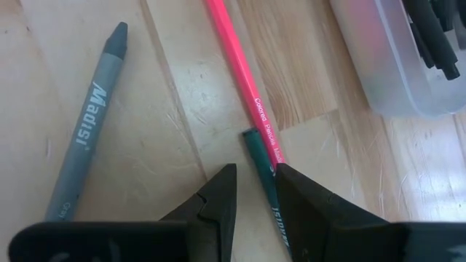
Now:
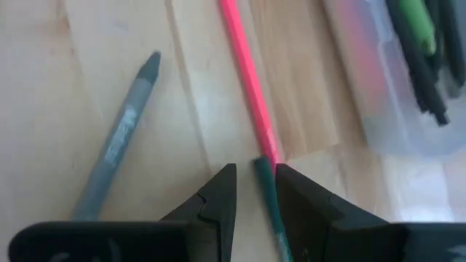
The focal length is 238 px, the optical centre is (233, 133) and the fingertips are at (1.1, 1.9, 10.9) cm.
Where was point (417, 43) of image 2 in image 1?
out of view
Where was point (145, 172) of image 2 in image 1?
[123, 153]
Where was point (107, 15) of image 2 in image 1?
out of view
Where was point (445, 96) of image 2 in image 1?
[455, 47]
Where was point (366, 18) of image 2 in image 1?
out of view
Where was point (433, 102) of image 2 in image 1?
[441, 56]
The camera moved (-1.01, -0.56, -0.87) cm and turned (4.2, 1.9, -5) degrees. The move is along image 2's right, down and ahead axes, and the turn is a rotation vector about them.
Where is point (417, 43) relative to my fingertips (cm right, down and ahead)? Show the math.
Match in image 1: out of view, so can't triangulate
Depth by eye: about 15.0 cm
Right of the camera: about 11.8 cm
Down from the camera: about -5.8 cm
From the fingertips = (right, down, depth) - fingertips = (11.8, -5.8, 15.0) - (1.1, 1.9, 10.9) = (10.7, -7.7, 4.1) cm
Between the fingers? no
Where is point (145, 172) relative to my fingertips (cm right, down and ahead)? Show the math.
Match in image 1: (123, 153)
Lens distortion: small
Without the rotation = (123, 153) rotated by (-4.2, -1.9, 5) degrees = (110, 161)
Disparity in x = 110 - 145 = -35 px
Pixels from centre = 110 - 233 = -123 px
Depth = (focal length * move right - pixels from centre * move ahead) / disparity = (238 * (-1.01) - (-123) * (-0.87)) / (-35) = (-240.38 - 107.01) / (-35) = -347.39 / (-35) = 9.9 cm
Right of the camera = (x - centre x) * depth / focal length = (145 - 233) * 9.9 / 238 = -3.7 cm
Down from the camera = (y - centre y) * depth / focal length = (172 - 133) * 9.9 / 238 = 1.6 cm
From the fingertips = (right, down, depth) - fingertips = (-3.7, 1.6, 9.9) - (1.1, 1.9, 10.9) = (-4.8, -0.3, -1.0) cm
Between the fingers? maybe
